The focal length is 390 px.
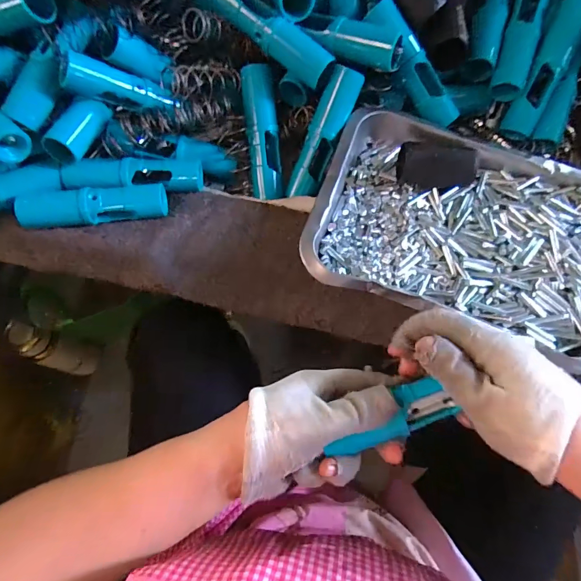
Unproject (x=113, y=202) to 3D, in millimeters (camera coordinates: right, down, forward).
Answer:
(-152, -75, 331)

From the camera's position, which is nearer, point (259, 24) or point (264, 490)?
point (264, 490)

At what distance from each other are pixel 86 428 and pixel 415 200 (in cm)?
88.4

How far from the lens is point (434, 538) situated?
16.93 inches

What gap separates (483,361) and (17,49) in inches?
17.30

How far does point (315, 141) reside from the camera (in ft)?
1.180

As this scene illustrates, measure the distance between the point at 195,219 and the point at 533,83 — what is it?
343mm

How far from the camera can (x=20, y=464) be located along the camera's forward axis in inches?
29.34

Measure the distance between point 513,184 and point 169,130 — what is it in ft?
1.037

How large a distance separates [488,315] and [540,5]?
29.5 cm

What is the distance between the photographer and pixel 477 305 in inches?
12.26

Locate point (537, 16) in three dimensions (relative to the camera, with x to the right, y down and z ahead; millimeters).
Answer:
(228, -253, 357)

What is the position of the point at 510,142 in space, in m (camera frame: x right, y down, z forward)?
(0.210, -0.141, 0.369)

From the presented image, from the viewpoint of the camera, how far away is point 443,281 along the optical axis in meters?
0.326

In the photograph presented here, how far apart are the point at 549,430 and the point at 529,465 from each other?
0.083 feet

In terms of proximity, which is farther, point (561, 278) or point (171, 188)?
point (171, 188)

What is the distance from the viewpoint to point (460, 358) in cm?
23.0

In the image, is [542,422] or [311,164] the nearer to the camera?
[542,422]

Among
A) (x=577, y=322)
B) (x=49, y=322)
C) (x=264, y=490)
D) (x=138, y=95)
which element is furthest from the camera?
(x=49, y=322)

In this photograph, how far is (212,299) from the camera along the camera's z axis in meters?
0.356

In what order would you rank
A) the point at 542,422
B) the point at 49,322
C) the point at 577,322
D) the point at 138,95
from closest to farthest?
the point at 542,422 → the point at 577,322 → the point at 138,95 → the point at 49,322

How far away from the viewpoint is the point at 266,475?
23.4 cm

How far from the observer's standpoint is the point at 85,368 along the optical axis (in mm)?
861
